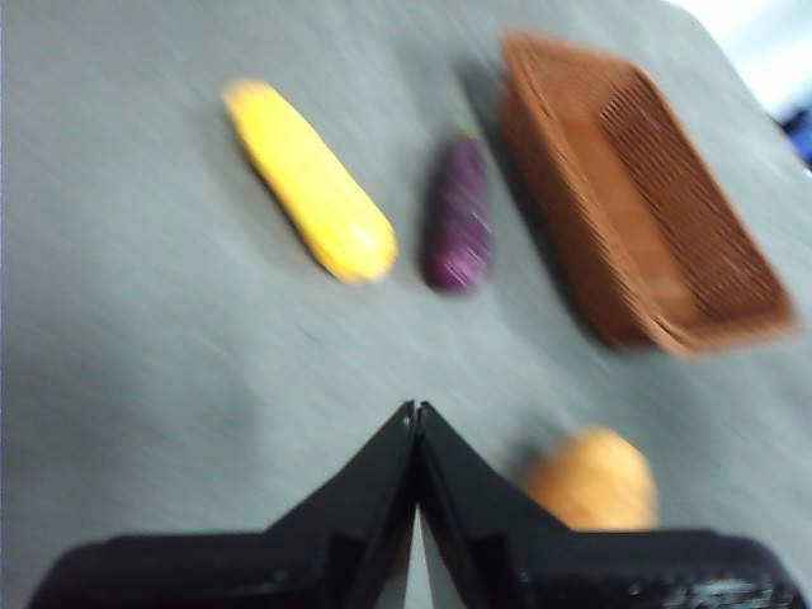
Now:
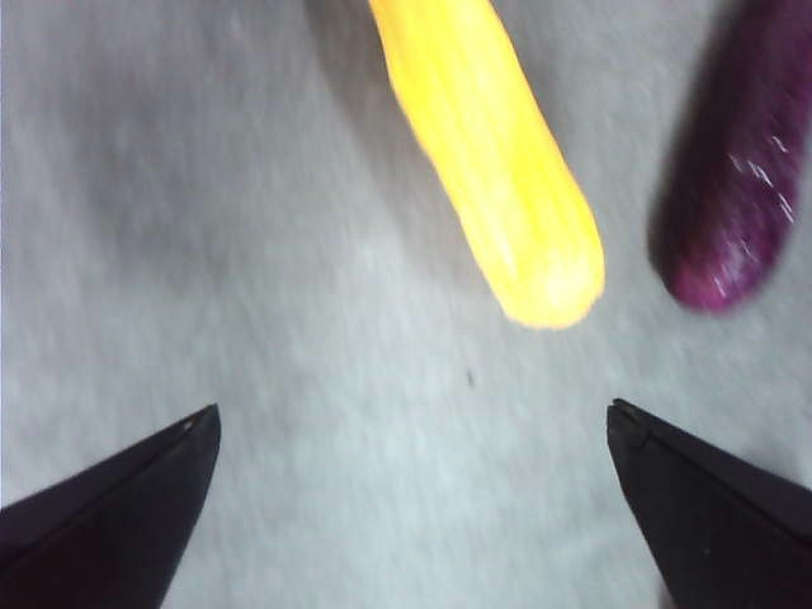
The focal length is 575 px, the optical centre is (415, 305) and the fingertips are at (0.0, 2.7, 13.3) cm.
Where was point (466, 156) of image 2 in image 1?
[298, 175]
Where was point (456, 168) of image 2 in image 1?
[292, 182]
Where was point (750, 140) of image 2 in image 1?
[459, 197]
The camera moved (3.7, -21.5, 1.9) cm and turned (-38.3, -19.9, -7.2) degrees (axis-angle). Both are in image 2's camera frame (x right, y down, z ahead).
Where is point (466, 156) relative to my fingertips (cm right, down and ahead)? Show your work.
Same point in image 1: (298, 175)
Lens distortion: small
Without the rotation = (298, 175) rotated by (38.3, 19.9, 7.2) degrees = (562, -415)
Parallax in y = -415 - 156 = -571 px
Pixels from centre = -415 - 305 = -720 px
Depth = (focal length * move down - pixels from centre * move ahead) / parallax = (575 * (-21.5) - (-720) * 1.9) / (-571) = (-12362.5 - (-1368)) / (-571) = -10994.5 / (-571) = 19.3 cm
Right of the camera = (x - centre x) * depth / focal length = (466 - 415) * 19.3 / 575 = 1.7 cm
Down from the camera = (y - centre y) * depth / focal length = (156 - 305) * 19.3 / 575 = -5.0 cm
From the fingertips = (right, down, depth) - fingertips = (1.7, -5.0, 19.3) - (0.0, 2.7, 13.3) = (1.7, -7.7, 6.0) cm
If I closed now, would that point be between the fingertips? no
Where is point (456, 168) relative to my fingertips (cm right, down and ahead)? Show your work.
Same point in image 1: (292, 182)
Lens distortion: small
Without the rotation = (292, 182) rotated by (38.3, 19.9, 7.2) degrees = (551, -397)
Parallax in y = -397 - 168 = -565 px
Pixels from centre = -397 - 305 = -702 px
Depth = (focal length * move down - pixels from centre * move ahead) / parallax = (575 * (-21.5) - (-702) * 1.9) / (-565) = (-12362.5 - (-1333.8)) / (-565) = -11028.7 / (-565) = 19.5 cm
Right of the camera = (x - centre x) * depth / focal length = (456 - 415) * 19.5 / 575 = 1.4 cm
Down from the camera = (y - centre y) * depth / focal length = (168 - 305) * 19.5 / 575 = -4.6 cm
From the fingertips = (right, down, depth) - fingertips = (1.4, -4.6, 19.5) - (0.0, 2.7, 13.3) = (1.4, -7.3, 6.2) cm
If I closed now, would that point be between the fingertips? no
